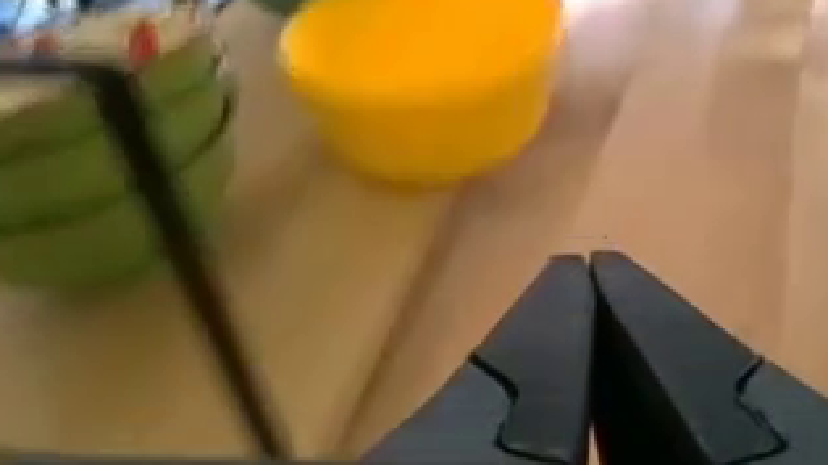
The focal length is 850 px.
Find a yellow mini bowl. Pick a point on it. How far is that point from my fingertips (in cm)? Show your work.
Where the fingertips would meet: pixel (567, 301), depth ~ 11.0 cm
Yellow mini bowl: pixel (419, 51), depth ~ 39.6 cm
Ahead = object depth - fingertip depth = 39.6 - 11.0 = 28.6 cm
Right of the fingertips ~ -4.2 cm
Down from the fingertips ~ -6.6 cm
Straight-line distance = sqrt(ahead**2 + right**2 + down**2) = sqrt(28.6**2 + (-4.2)**2 + (-6.6)**2) = 29.7 cm
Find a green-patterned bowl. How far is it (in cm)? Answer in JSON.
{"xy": [56, 182], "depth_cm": 25.2}
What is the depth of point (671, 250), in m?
0.36
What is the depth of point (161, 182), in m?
0.17
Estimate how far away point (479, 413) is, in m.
0.07
